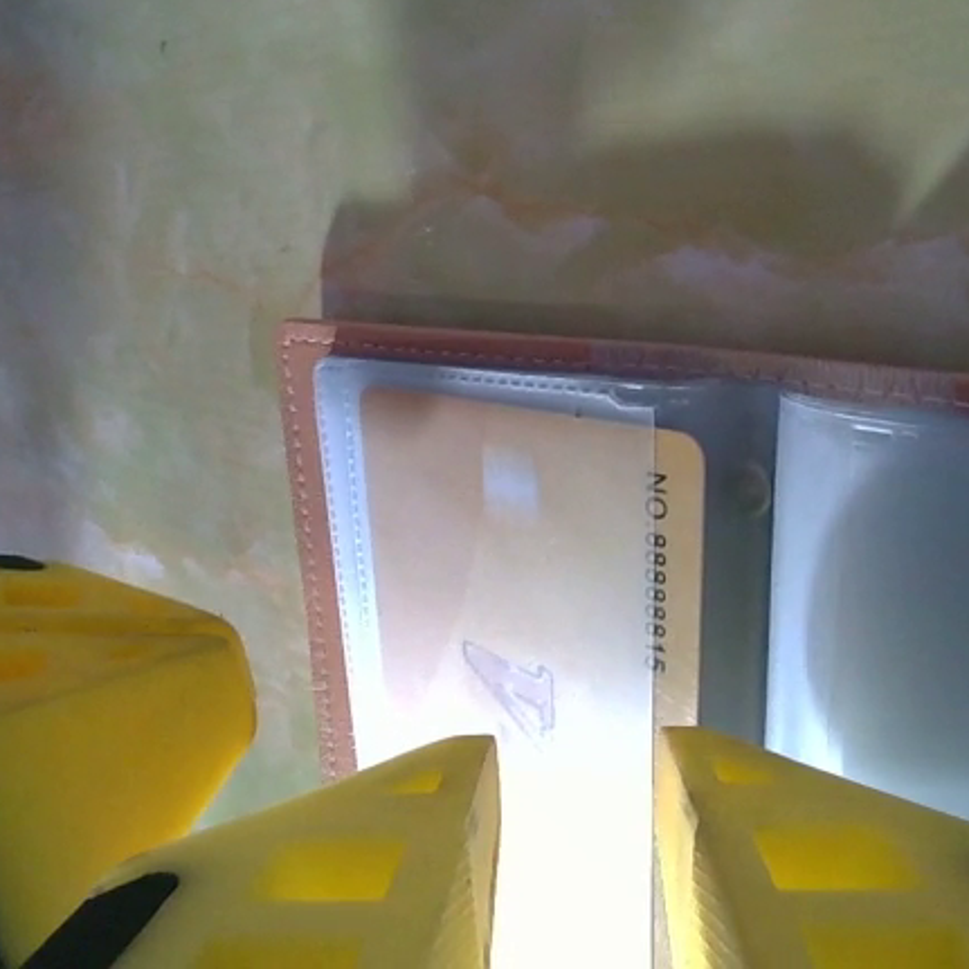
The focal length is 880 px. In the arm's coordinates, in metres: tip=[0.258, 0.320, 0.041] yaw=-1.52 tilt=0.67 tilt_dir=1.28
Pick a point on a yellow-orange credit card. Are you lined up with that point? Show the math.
Yellow-orange credit card: pixel (488, 542)
Going straight down, the gripper lands at: (658, 705)
Offset right in the image ≈ -0.026 m
Offset up in the image ≈ 0.016 m
Image right, in the arm's axes = (cos(yaw), sin(yaw)) = (cos(-1.52), sin(-1.52)) = (0.051, -0.999)
Image up, in the arm's axes = (-sin(yaw), cos(yaw)) = (0.999, 0.051)
Move = offset right · image right + offset up · image up = -0.026 · (0.051, -0.999) + 0.016 · (0.999, 0.051) = (0.015, 0.027) m
Target = tip + move = (0.258, 0.320) + (0.015, 0.027) = (0.273, 0.347) m
Distance to move = √(0.015² + 0.027²) = 0.031 m
Lined up (within 0.02 m)? 0.031 ≥ 0.02, so no
